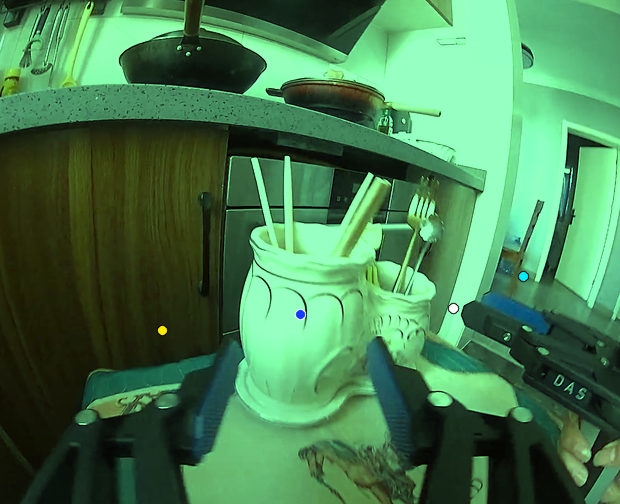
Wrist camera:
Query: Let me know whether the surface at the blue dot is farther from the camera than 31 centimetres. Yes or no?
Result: no
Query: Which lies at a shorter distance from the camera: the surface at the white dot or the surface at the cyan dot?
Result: the surface at the white dot
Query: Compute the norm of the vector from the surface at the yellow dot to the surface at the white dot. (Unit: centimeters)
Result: 116.4 centimetres
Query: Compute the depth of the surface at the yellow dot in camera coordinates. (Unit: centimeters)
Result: 38.2 centimetres
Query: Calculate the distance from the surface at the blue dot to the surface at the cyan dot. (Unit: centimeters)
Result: 376.5 centimetres
